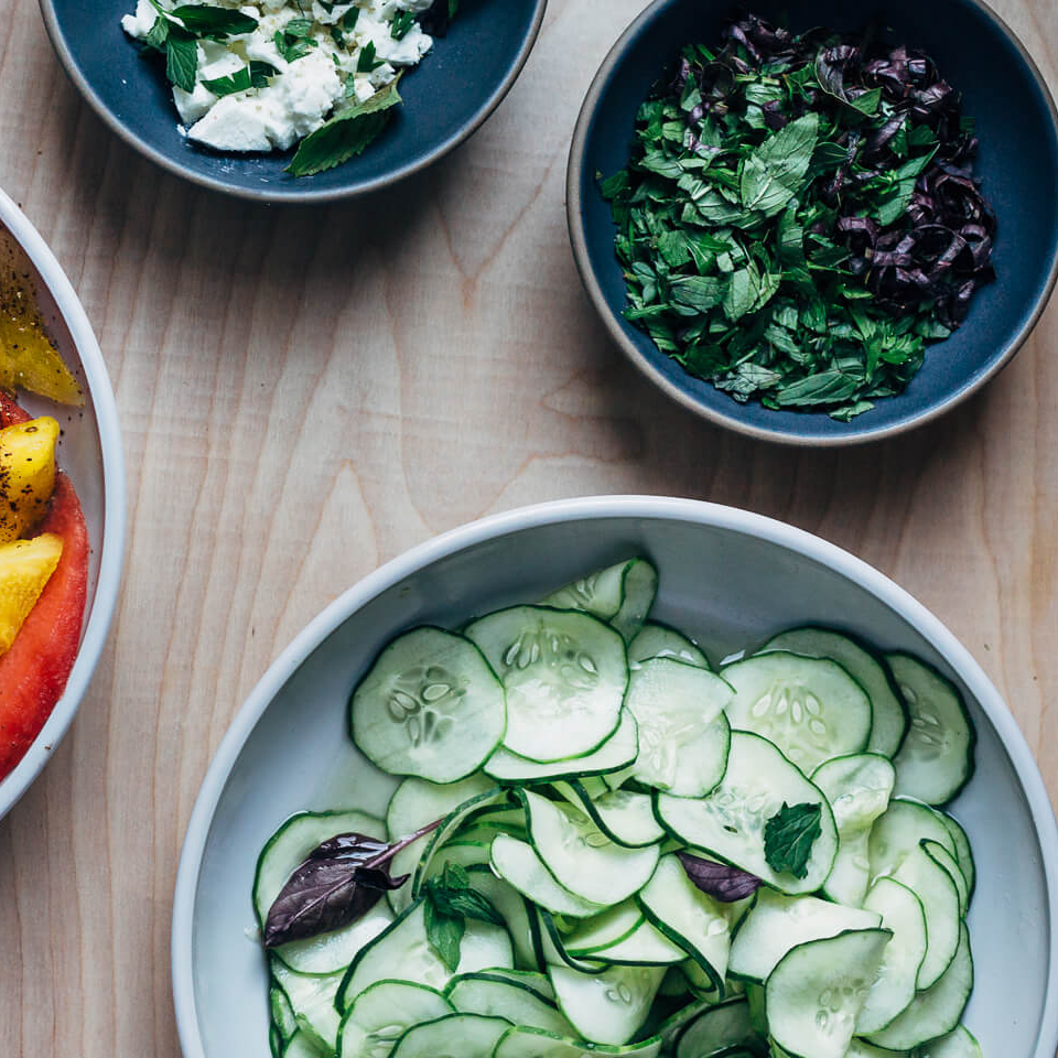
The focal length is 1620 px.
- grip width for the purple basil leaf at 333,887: 2.4 centimeters
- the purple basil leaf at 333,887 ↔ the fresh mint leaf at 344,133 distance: 22.2 centimeters
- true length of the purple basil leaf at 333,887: 6.2 centimeters
